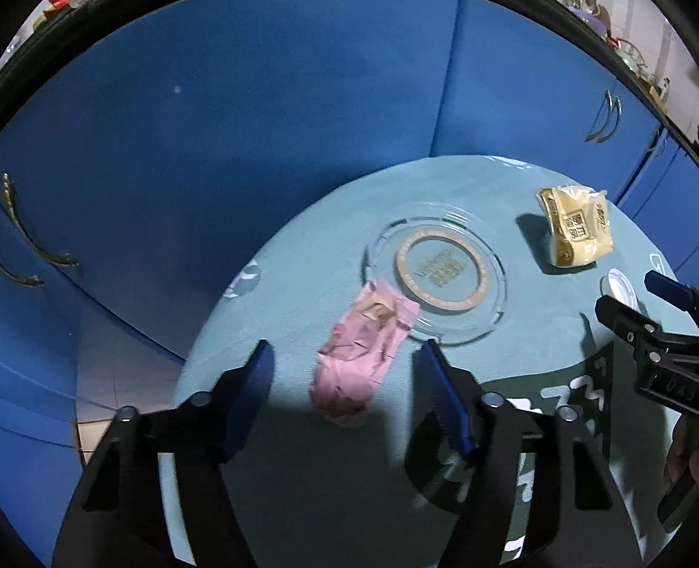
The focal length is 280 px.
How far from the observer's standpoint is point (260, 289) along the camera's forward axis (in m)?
0.145

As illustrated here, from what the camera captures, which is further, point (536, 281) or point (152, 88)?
point (536, 281)

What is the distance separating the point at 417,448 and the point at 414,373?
36 mm

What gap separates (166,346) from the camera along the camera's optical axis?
0.314m

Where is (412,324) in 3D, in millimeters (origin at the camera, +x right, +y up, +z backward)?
(31, -20, -132)

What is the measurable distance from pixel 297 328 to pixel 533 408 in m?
0.131

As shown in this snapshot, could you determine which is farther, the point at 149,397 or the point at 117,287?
the point at 149,397

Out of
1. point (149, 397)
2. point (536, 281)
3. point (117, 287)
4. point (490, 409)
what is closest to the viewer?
point (490, 409)

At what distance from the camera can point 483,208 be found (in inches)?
7.07

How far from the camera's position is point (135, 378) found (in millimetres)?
350

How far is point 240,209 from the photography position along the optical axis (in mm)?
196

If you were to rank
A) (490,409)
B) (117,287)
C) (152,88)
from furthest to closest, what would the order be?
(117,287), (152,88), (490,409)

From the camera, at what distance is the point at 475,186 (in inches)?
7.68

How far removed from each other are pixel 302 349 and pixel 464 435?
0.084 m

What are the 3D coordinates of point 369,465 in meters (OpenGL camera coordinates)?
(0.009, -0.078, -0.099)

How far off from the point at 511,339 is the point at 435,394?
67 millimetres

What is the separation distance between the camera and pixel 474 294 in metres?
0.141

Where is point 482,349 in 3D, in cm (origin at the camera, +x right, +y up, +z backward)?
(6.8, -3.3, -12.6)

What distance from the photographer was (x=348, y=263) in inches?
6.05

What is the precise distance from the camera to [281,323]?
0.135m

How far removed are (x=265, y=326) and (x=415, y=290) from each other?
0.263 ft

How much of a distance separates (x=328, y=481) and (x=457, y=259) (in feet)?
0.446
